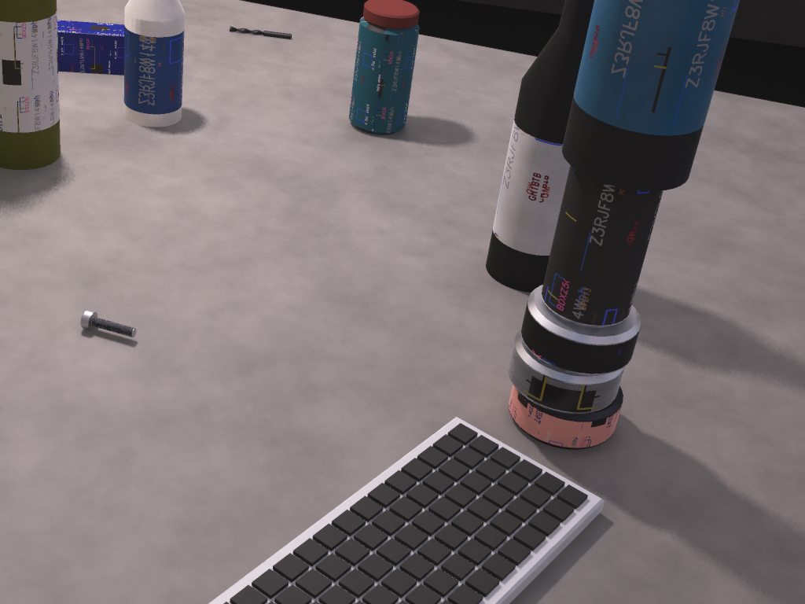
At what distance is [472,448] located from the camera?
2.862 ft

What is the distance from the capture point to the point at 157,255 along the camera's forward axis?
106.7 cm

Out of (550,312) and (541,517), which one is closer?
(541,517)

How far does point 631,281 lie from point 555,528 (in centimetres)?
18.2

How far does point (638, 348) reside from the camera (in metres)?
1.04

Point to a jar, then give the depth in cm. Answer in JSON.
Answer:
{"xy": [384, 66], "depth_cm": 129.3}

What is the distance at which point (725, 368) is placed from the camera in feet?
3.39

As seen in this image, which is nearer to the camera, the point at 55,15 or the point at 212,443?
the point at 212,443

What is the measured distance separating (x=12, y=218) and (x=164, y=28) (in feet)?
0.89

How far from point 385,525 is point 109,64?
2.611 feet

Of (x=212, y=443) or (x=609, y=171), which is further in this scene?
(x=212, y=443)

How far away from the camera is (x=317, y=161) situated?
49.88 inches

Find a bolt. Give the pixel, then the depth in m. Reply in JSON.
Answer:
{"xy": [109, 325], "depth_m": 0.951}

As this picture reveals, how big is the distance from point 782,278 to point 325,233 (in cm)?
45.3

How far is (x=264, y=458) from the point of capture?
85.6 cm

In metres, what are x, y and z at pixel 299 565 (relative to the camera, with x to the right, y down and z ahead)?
(-0.065, 0.165, 0.750)

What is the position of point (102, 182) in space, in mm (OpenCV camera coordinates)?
(-293, -116, 1167)

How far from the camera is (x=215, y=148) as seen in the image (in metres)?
1.26

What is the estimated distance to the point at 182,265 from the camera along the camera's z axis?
1059 mm
